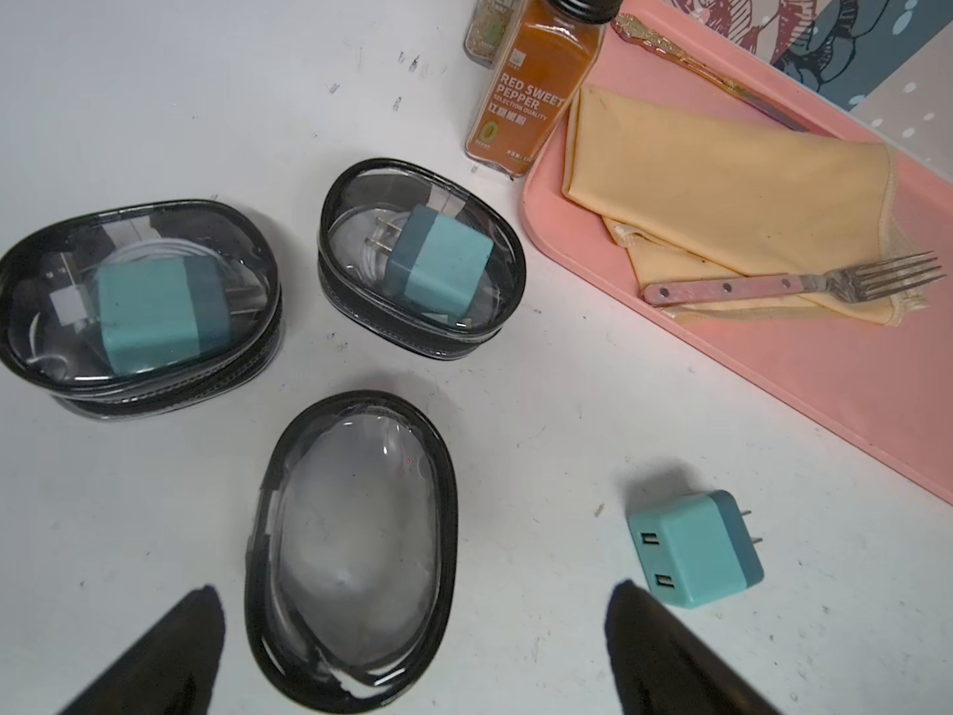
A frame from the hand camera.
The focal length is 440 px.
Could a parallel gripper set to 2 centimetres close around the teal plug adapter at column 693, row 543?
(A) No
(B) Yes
(A)
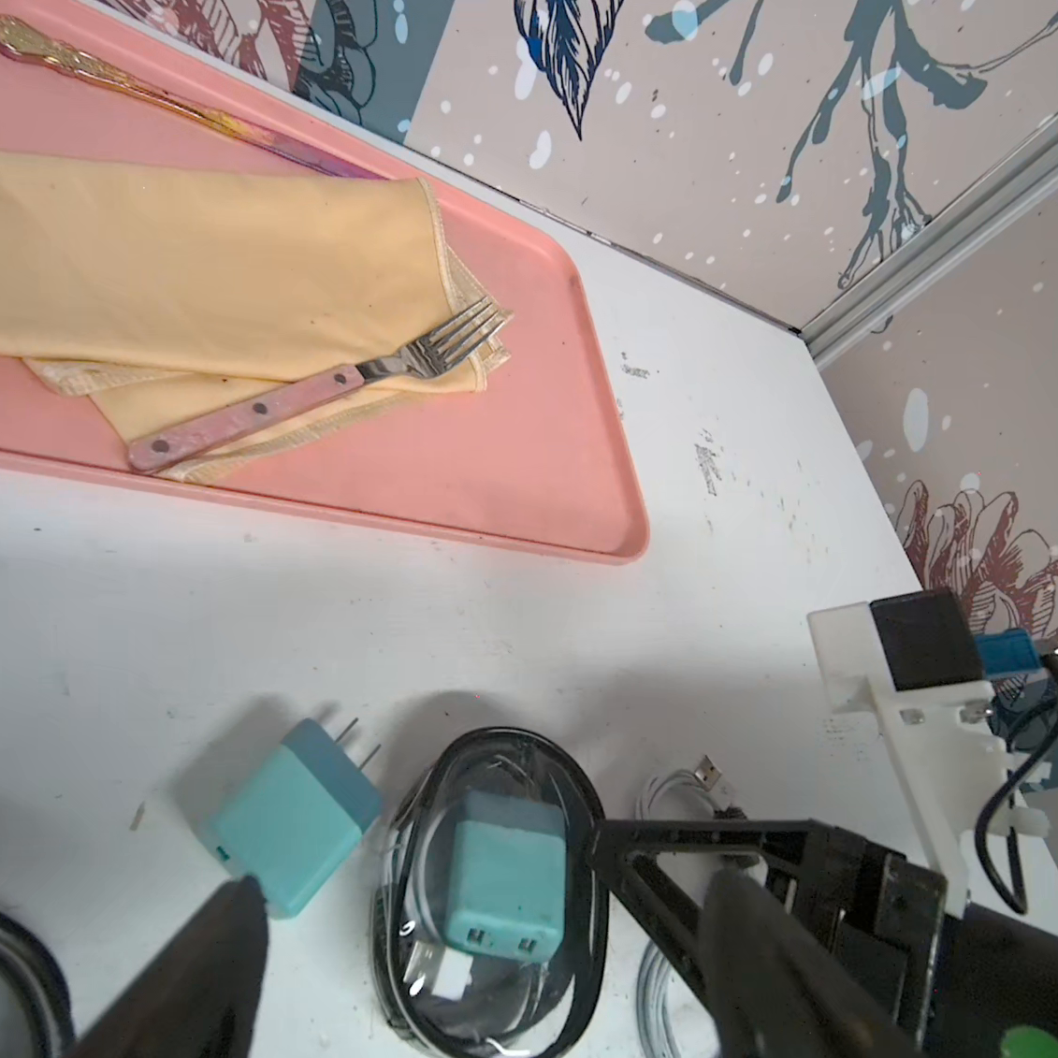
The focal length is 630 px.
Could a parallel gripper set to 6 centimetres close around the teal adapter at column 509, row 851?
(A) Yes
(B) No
(A)
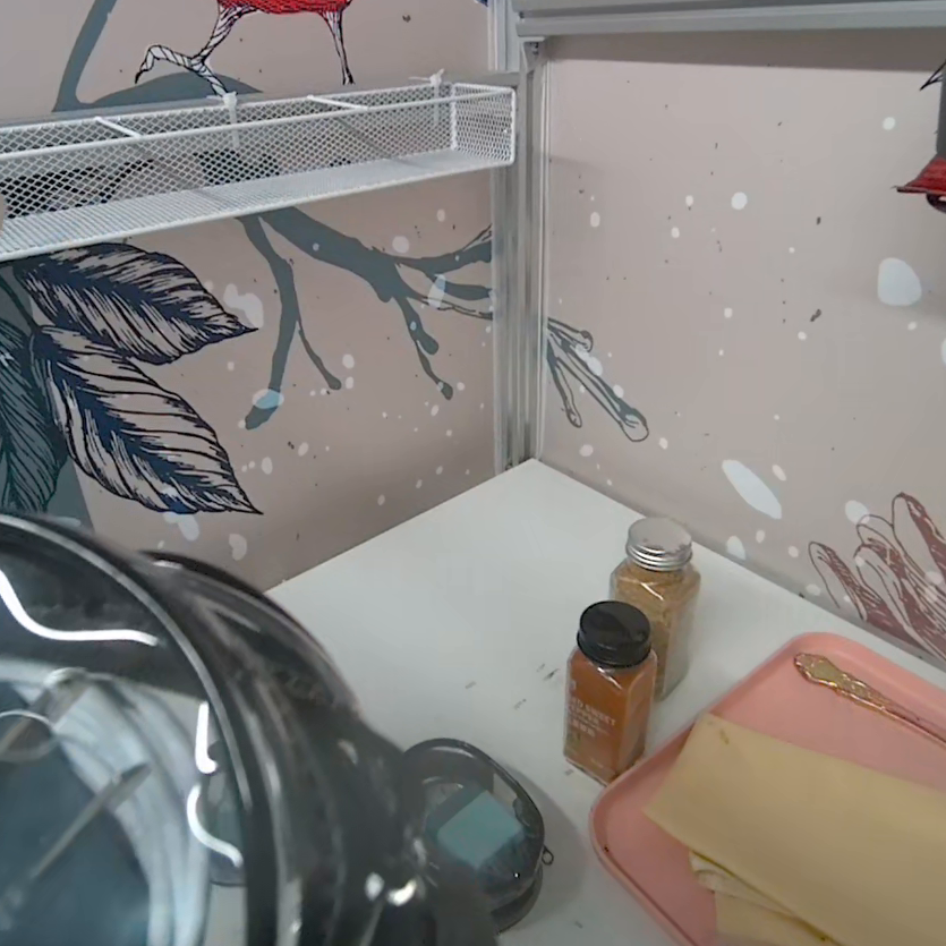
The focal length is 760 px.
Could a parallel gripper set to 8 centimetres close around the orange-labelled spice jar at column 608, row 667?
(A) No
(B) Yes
(B)
